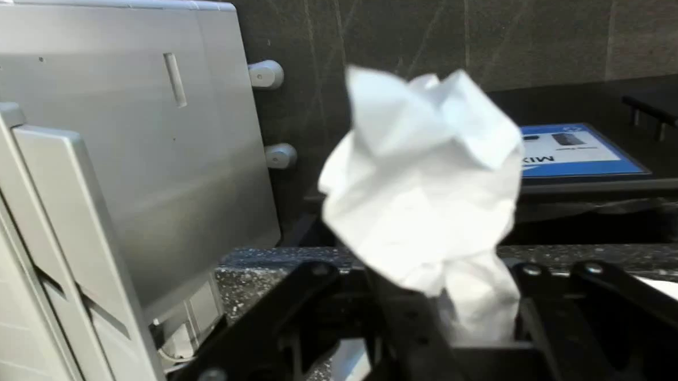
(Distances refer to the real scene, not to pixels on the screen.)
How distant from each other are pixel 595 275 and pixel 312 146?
110.4 cm

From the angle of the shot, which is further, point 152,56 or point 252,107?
point 252,107

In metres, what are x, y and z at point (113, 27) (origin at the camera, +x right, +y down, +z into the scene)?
(-0.355, -0.258, 0.668)

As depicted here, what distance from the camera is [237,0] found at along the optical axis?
3.598ft

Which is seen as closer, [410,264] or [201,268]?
[410,264]

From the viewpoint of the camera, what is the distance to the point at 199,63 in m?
0.897

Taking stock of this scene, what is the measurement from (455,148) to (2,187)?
0.382 metres

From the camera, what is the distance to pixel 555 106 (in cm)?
74.3

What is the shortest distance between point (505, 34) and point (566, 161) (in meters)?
0.613

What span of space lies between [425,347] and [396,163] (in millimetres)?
56

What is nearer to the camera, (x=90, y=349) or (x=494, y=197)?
(x=494, y=197)

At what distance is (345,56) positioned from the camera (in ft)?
3.552

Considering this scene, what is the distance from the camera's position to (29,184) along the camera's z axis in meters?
0.306

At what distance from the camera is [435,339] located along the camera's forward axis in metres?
0.086

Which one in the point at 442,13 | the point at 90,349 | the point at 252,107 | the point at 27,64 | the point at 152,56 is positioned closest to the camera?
the point at 90,349

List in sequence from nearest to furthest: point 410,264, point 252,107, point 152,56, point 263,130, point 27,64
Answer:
point 410,264 < point 27,64 < point 152,56 < point 252,107 < point 263,130

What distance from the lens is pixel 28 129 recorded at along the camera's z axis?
26.9 centimetres

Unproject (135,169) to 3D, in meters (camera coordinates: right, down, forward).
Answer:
(-0.338, -0.035, 0.703)

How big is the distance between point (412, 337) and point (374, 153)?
0.055 m

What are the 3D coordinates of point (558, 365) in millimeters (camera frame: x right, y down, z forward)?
(41, 33, 77)

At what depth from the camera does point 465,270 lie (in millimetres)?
120

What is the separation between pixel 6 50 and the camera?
1.654 feet

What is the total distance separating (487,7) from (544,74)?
0.687ft
